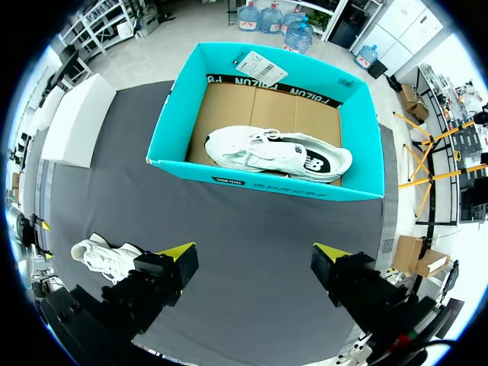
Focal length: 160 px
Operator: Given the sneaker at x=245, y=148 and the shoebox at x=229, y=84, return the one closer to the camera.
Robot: sneaker
